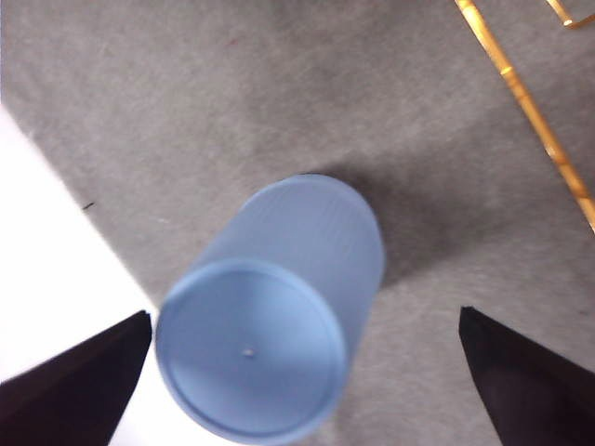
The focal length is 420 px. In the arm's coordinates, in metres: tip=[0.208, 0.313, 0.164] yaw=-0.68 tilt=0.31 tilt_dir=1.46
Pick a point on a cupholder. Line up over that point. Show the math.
Cupholder: at (288, 251)
Where the gripper would land: (308, 322)
Gap right in the picture ≈ -0.007 m
Gap up in the picture ≈ 0.020 m
Picture right, in the arm's axes = (cos(yaw), sin(yaw)) = (cos(-0.68), sin(-0.68)) = (0.778, -0.629)
Picture up, in the arm's axes = (-sin(yaw), cos(yaw)) = (0.629, 0.778)
Move = gap right × picture right + gap up × picture up = -0.007 × (0.778, -0.629) + 0.020 × (0.629, 0.778) = (0.007, 0.020) m
Target = tip + move = (0.208, 0.313) + (0.007, 0.020) = (0.215, 0.333) m
Distance to move = √(0.007² + 0.020²) = 0.021 m
Lined up to begin with (within 0.02 m)? 0.021 ≥ 0.02, so no
